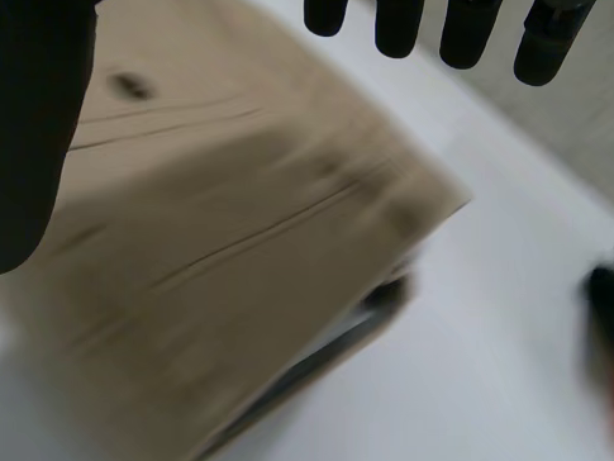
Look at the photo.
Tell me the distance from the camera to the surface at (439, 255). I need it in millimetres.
315
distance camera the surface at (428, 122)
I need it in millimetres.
474
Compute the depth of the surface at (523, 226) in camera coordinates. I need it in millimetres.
426
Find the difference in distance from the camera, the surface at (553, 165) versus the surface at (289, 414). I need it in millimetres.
428
